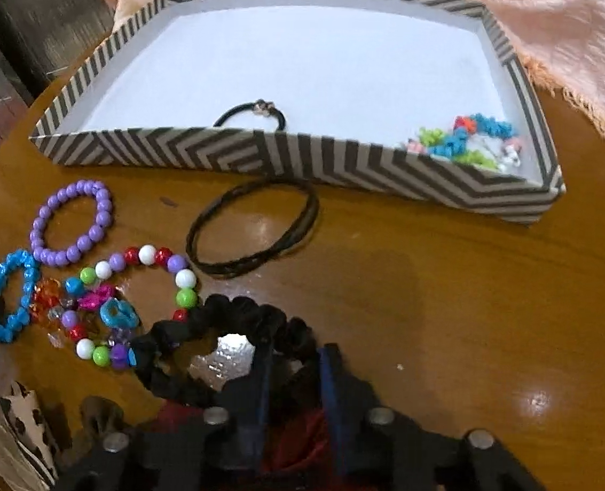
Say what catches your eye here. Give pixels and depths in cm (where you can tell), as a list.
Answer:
- black scrunchie [221,342]: 13.3 cm
- black hair tie [251,113]
- striped box [285,152]: 14.7 cm

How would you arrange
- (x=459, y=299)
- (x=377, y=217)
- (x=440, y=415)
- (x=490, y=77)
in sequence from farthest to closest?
(x=490, y=77) → (x=377, y=217) → (x=459, y=299) → (x=440, y=415)

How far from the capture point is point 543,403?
10.7 cm

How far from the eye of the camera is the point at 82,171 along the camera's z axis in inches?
7.64

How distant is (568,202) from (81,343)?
0.281 meters

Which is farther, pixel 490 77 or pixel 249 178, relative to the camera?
pixel 490 77

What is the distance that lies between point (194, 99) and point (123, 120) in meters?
0.059

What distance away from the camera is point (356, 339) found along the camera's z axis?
131 mm

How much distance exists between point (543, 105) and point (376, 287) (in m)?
0.227

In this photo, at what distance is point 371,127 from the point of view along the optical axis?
0.181m

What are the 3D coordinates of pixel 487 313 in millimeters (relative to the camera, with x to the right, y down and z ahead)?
(85, 29, 131)

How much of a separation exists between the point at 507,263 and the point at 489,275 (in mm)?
14

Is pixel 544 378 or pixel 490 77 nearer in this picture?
pixel 544 378

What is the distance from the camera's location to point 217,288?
145 millimetres

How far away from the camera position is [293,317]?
126 millimetres

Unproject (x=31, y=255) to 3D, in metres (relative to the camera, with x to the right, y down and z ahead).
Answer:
(-0.171, 0.003, 0.155)

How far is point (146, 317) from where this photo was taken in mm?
140

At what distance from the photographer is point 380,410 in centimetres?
7.6
